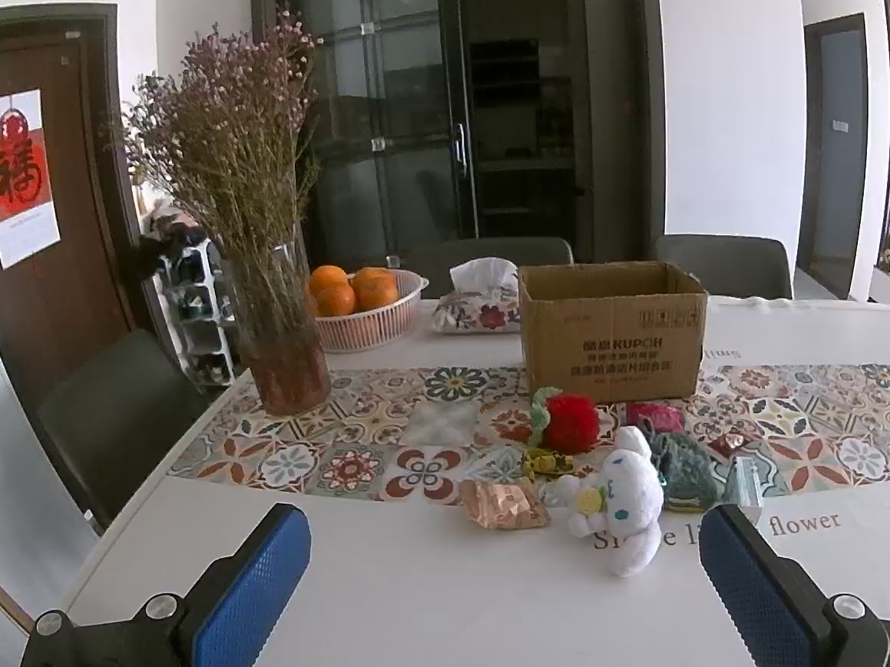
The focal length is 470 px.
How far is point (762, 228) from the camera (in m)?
1.614
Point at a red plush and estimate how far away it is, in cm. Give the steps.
Location: (571, 432)
Edges: (568, 453), (575, 394)
Span in pixels = sqrt((575 - 568)**2 + (453 - 394)**2) = 59 px
Actual span ~ 6.8 cm
Depth = focal length * actual span / span in pixels = 470 * 6.8 / 59 = 54.2 cm
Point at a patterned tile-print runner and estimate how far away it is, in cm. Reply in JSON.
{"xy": [414, 432], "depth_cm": 60.3}
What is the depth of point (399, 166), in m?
1.749
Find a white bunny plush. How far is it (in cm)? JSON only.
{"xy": [618, 501], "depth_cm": 39.5}
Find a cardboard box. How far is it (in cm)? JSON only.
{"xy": [606, 331], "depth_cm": 57.0}
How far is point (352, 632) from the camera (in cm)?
35.0
